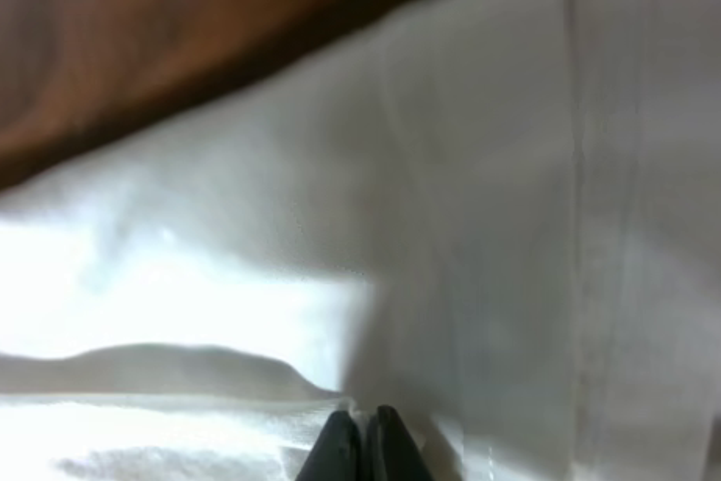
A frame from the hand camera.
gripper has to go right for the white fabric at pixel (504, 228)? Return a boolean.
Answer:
true
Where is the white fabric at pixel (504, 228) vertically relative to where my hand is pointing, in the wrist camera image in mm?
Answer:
up: 45
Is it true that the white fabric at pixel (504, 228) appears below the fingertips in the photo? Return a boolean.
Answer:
false
